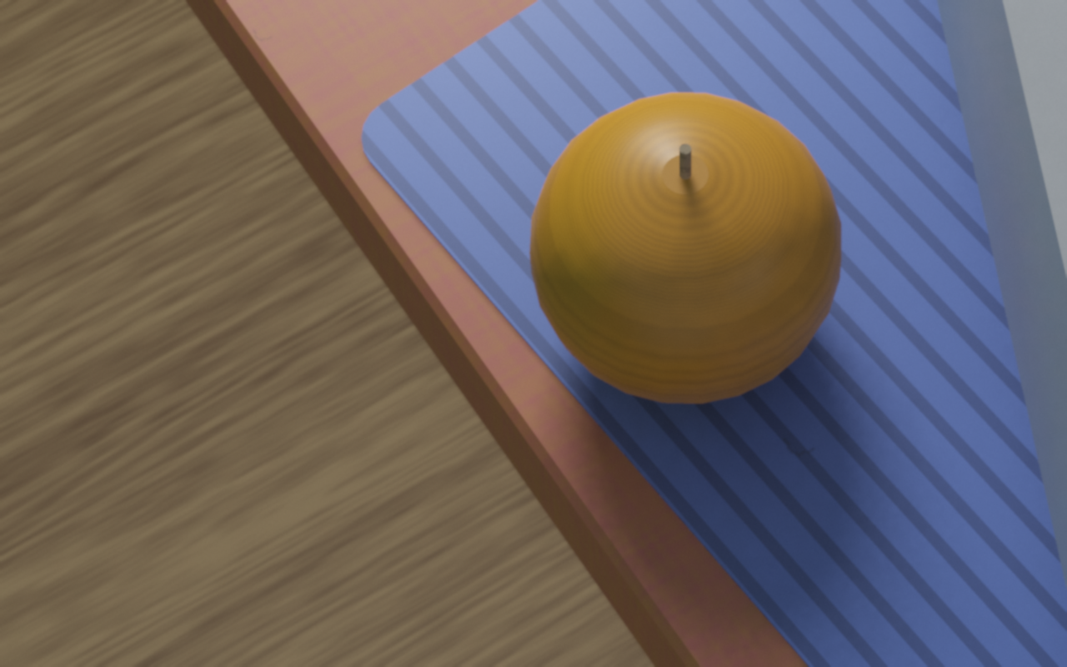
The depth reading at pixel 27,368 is 170.7 cm.
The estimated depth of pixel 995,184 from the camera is 78.5 cm.
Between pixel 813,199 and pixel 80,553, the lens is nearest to pixel 813,199.
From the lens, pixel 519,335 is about 79.7 cm away.
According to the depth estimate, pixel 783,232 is 74.3 cm from the camera.
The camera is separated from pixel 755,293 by 74.1 cm.
